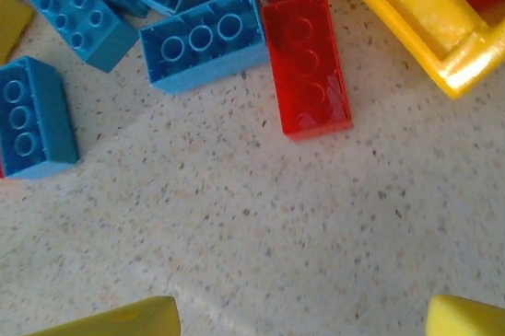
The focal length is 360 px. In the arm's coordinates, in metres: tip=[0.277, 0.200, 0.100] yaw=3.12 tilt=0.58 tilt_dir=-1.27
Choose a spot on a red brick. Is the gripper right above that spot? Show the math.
Red brick: at (306, 62)
Spot straight below the gripper: (337, 265)
Gap right in the image: about -0.010 m
Gap up in the image: about 0.096 m
Image right, in the arm's axes = (cos(yaw), sin(yaw)) = (cos(3.12), sin(3.12)) = (-1.000, 0.022)
Image up, in the arm's axes = (-sin(yaw), cos(yaw)) = (-0.022, -1.000)
Move = gap right * image right + gap up * image up = -0.010 * (-1.000, 0.022) + 0.096 * (-0.022, -1.000) = (0.008, -0.096) m
Goal = tip + move = (0.277, 0.200) + (0.008, -0.096) = (0.285, 0.104) m
Length of the move = sqrt(0.008^2 + (-0.096)^2) = 0.096 m
Lined up (within 0.02 m)? 0.096 >= 0.02, so no
